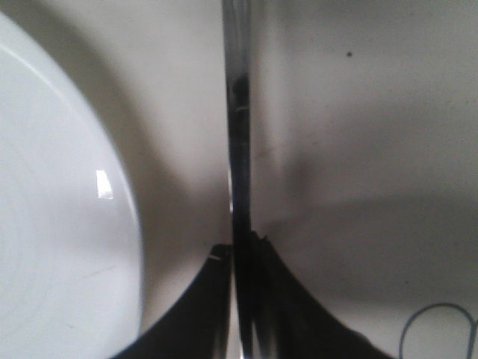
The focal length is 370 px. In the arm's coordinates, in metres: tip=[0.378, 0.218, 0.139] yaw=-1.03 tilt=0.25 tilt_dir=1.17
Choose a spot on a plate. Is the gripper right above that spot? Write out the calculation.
Plate: at (52, 225)
Going straight down, the gripper lands at: (247, 269)
Offset right in the image ≈ -0.071 m
Offset up in the image ≈ 0.011 m
Image right, in the arm's axes = (cos(yaw), sin(yaw)) = (cos(-1.03), sin(-1.03)) = (0.515, -0.857)
Image up, in the arm's axes = (-sin(yaw), cos(yaw)) = (0.857, 0.515)
Move = offset right × image right + offset up × image up = -0.071 × (0.515, -0.857) + 0.011 × (0.857, 0.515) = (-0.027, 0.067) m
Goal = tip + move = (0.378, 0.218) + (-0.027, 0.067) = (0.351, 0.285) m
Distance to move = √((-0.027)² + 0.067²) = 0.072 m
Lined up (within 0.02 m)? 0.072 ≥ 0.02, so no
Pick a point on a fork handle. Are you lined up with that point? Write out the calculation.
Fork handle: at (237, 112)
Going straight down, the gripper lands at: (247, 269)
Offset right in the image ≈ -0.003 m
Offset up in the image ≈ 0.050 m
Image right, in the arm's axes = (cos(yaw), sin(yaw)) = (cos(-1.03), sin(-1.03)) = (0.515, -0.857)
Image up, in the arm's axes = (-sin(yaw), cos(yaw)) = (0.857, 0.515)
Move = offset right × image right + offset up × image up = -0.003 × (0.515, -0.857) + 0.050 × (0.857, 0.515) = (0.041, 0.028) m
Goal = tip + move = (0.378, 0.218) + (0.041, 0.028) = (0.419, 0.246) m
Distance to move = √(0.041² + 0.028²) = 0.050 m
Lined up (within 0.02 m)? 0.050 ≥ 0.02, so no
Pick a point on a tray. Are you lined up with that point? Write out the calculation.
Tray: at (60, 202)
Going straight down, the gripper lands at: (247, 269)
Offset right in the image ≈ -0.068 m
Offset up in the image ≈ 0.020 m
Image right, in the arm's axes = (cos(yaw), sin(yaw)) = (cos(-1.03), sin(-1.03)) = (0.515, -0.857)
Image up, in the arm's axes = (-sin(yaw), cos(yaw)) = (0.857, 0.515)
Move = offset right × image right + offset up × image up = -0.068 × (0.515, -0.857) + 0.020 × (0.857, 0.515) = (-0.018, 0.069) m
Goal = tip + move = (0.378, 0.218) + (-0.018, 0.069) = (0.360, 0.287) m
Distance to move = √((-0.018)² + 0.069²) = 0.071 m
Lined up (within 0.02 m)? 0.071 ≥ 0.02, so no
